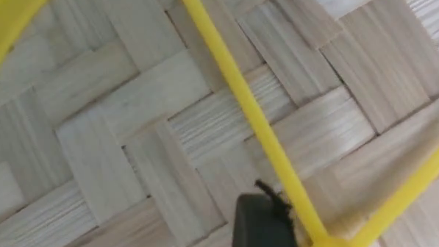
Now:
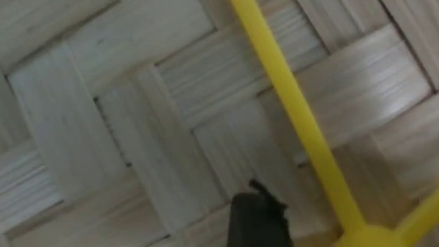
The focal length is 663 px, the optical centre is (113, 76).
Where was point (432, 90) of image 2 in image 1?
[375, 134]
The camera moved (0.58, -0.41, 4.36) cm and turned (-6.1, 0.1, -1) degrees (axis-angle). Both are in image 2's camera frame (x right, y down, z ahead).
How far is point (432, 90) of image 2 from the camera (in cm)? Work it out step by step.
Same point in image 1: (375, 134)
Lens distortion: small
With the camera's turn undone = (375, 134) rotated by (6.1, -0.1, 1) degrees = (372, 68)
Disparity in x = 372 − 432 = -60 px
Pixels from centre = 372 − 113 = 259 px
Depth = (focal length × move right − pixels from centre × move ahead) ÷ disparity = (663 × 0.58 − 259 × 4.36) ÷ (-60) = (384.54 − 1129.24) ÷ (-60) = -744.7 ÷ (-60) = 12.4 cm
